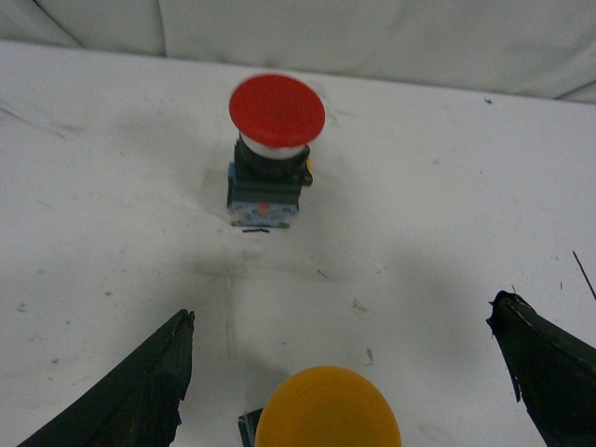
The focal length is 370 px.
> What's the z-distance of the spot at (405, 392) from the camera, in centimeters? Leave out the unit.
17.6
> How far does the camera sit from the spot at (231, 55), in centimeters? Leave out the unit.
24.8
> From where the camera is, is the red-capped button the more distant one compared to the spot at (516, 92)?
no
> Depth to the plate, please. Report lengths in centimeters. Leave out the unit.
plate not found
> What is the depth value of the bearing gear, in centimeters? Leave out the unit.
not in this picture
